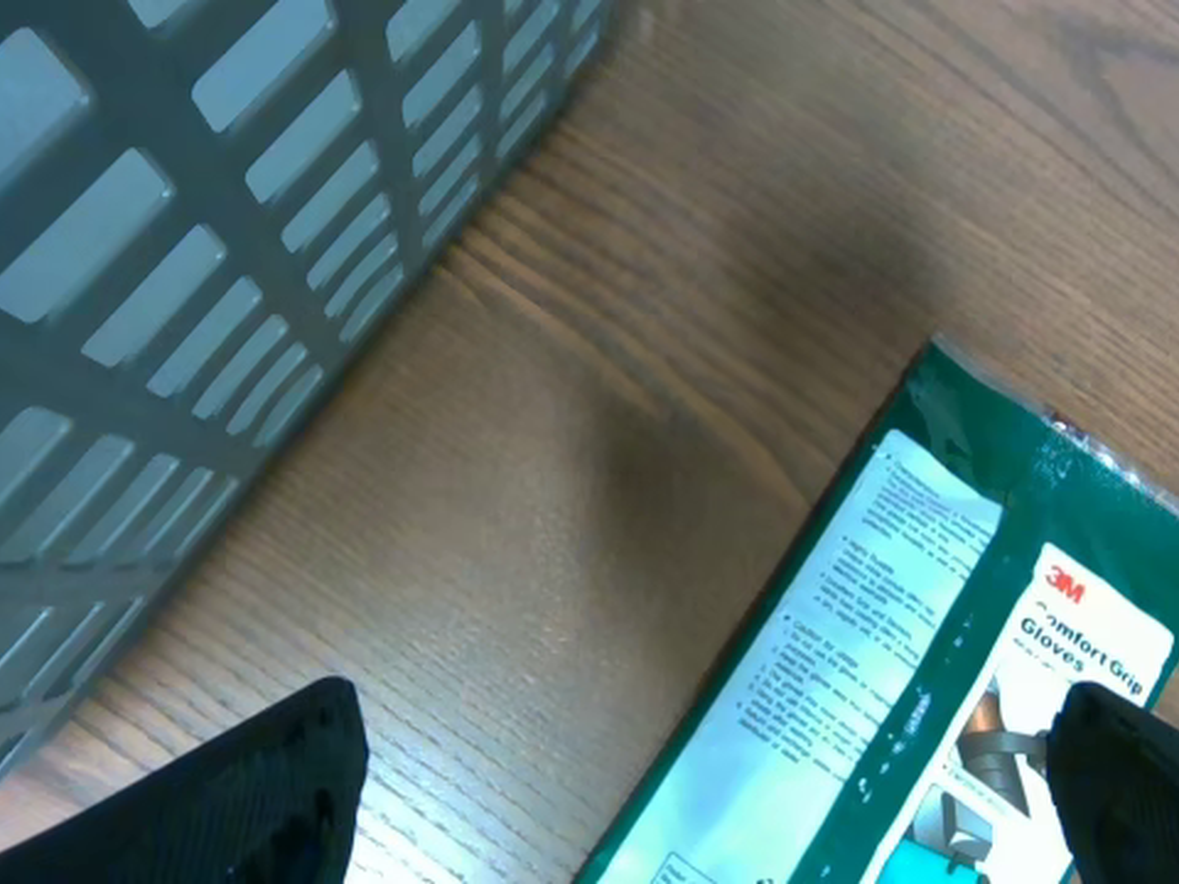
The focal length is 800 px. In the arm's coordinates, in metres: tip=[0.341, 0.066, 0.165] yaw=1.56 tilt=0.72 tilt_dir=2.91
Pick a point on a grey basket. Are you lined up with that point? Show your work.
Grey basket: pixel (210, 163)
Where the gripper would land, going straight down: (596, 674)
Gap right in the image ~ -0.072 m
Gap up in the image ~ 0.078 m
Image right, in the arm's axes = (cos(yaw), sin(yaw)) = (cos(1.56), sin(1.56)) = (0.011, 1.000)
Image up, in the arm's axes = (-sin(yaw), cos(yaw)) = (-1.000, 0.011)
Move = gap right * image right + gap up * image up = -0.072 * (0.011, 1.000) + 0.078 * (-1.000, 0.011) = (-0.079, -0.071) m
Target = tip + move = (0.341, 0.066) + (-0.079, -0.071) = (0.262, -0.005) m
Distance to move = sqrt((-0.079)**2 + (-0.071)**2) = 0.106 m
Lined up (within 0.02 m)? 0.106 >= 0.02, so no
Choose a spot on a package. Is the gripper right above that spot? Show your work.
Package: pixel (1000, 573)
Where the gripper would land, going straight down: (596, 674)
Gap right in the image ~ 0.139 m
Gap up in the image ~ 0.034 m
Image right, in the arm's axes = (cos(yaw), sin(yaw)) = (cos(1.56), sin(1.56)) = (0.011, 1.000)
Image up, in the arm's axes = (-sin(yaw), cos(yaw)) = (-1.000, 0.011)
Move = gap right * image right + gap up * image up = 0.139 * (0.011, 1.000) + 0.034 * (-1.000, 0.011) = (-0.032, 0.139) m
Target = tip + move = (0.341, 0.066) + (-0.032, 0.139) = (0.309, 0.205) m
Distance to move = sqrt((-0.032)**2 + 0.139**2) = 0.143 m
Lined up (within 0.02 m)? 0.143 >= 0.02, so no
